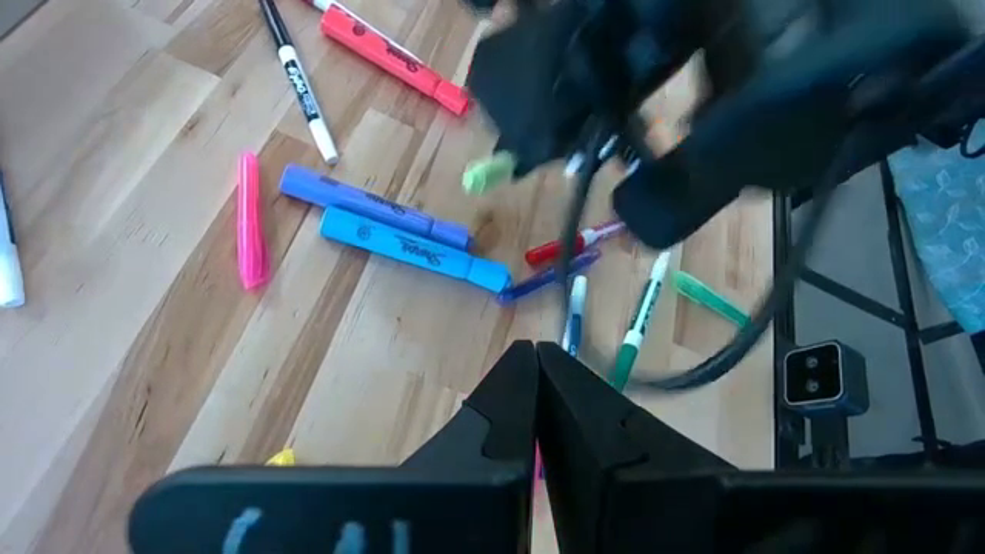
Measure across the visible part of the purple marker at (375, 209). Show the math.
Actual span ≈ 11.9 cm
Endpoints: (282, 176), (470, 244)
Span in the image = sqrt((470 - 282)^2 + (244 - 176)^2) = 200 px
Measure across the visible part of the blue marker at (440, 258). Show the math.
Actual span ≈ 11.9 cm
Endpoints: (322, 219), (509, 281)
Span in the image = sqrt((509 - 322)^2 + (281 - 219)^2) = 197 px
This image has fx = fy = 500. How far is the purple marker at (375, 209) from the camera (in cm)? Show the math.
Depth = focal length * actual span / span in the image = 500 * 11.9 / 200 = 29.8 cm
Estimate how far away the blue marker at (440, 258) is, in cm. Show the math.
Depth = focal length * actual span / span in the image = 500 * 11.9 / 197 = 30.2 cm
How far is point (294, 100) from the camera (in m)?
0.330
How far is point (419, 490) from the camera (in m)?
0.034
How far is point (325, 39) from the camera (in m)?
0.359
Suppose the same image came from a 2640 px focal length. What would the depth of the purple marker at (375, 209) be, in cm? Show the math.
Depth = focal length * actual span / span in the image = 2640 * 11.9 / 200 = 157.1 cm
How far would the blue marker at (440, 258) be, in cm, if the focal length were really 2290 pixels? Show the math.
Depth = focal length * actual span / span in the image = 2290 * 11.9 / 197 = 138.3 cm
